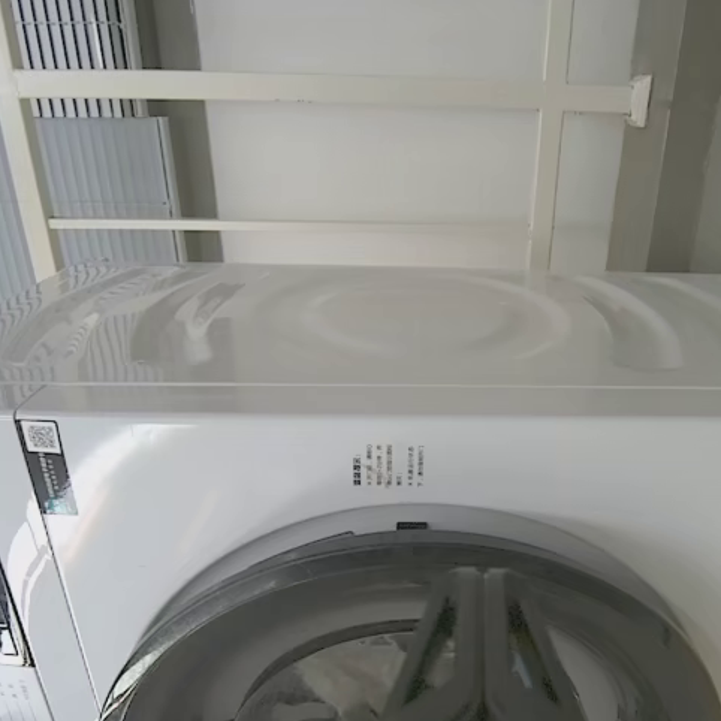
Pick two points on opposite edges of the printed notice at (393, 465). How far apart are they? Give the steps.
True span: about 4.5 cm
Edges: (352, 465), (425, 465)
Apparent span = 425 - 352 = 73 px
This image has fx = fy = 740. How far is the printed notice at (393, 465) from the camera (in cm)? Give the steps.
Depth = focal length * true span / apparent span = 740 * 4.5 / 73 = 45.6 cm
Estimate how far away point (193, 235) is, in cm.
111.3
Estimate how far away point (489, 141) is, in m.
1.086
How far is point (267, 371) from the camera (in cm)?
49.1
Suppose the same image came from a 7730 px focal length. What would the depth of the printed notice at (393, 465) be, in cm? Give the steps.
Depth = focal length * true span / apparent span = 7730 * 4.5 / 73 = 476.5 cm
